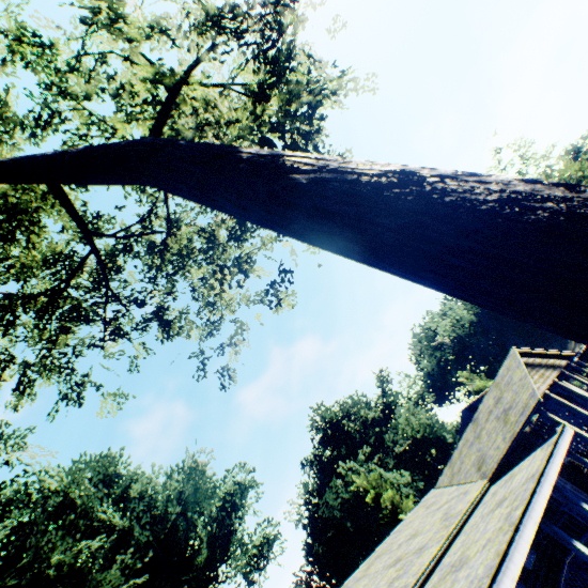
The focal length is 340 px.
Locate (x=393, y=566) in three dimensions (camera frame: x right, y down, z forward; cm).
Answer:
(367, 1000, 1251)

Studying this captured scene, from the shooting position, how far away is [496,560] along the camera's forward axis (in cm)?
680

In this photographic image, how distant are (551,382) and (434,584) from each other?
12590mm

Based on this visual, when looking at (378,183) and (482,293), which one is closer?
(482,293)

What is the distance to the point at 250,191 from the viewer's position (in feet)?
7.90

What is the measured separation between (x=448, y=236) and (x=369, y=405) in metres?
62.8

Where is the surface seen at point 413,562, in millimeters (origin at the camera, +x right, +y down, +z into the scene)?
(3964, 8959, 11351)

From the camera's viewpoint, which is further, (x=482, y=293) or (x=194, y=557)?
(x=194, y=557)

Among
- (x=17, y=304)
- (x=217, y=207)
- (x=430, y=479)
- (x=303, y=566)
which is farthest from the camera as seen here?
(x=430, y=479)

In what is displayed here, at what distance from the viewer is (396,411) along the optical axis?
5109 cm

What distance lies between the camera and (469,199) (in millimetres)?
1494

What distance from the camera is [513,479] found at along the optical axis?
11.9 metres

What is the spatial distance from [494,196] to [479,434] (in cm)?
2043

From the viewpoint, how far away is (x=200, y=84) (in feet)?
20.0

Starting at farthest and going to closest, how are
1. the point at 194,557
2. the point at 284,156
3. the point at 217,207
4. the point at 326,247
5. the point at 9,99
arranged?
the point at 194,557, the point at 9,99, the point at 217,207, the point at 284,156, the point at 326,247

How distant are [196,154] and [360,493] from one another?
45.5 metres

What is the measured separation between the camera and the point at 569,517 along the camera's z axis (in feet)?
44.1

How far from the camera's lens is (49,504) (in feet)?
84.8

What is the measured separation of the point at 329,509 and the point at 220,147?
51530 millimetres

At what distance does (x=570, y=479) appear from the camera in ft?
54.8

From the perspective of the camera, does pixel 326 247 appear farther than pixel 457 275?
Yes

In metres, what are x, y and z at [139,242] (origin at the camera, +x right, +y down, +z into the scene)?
(-5.60, -1.89, 12.28)

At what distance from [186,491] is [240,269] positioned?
33.1 meters
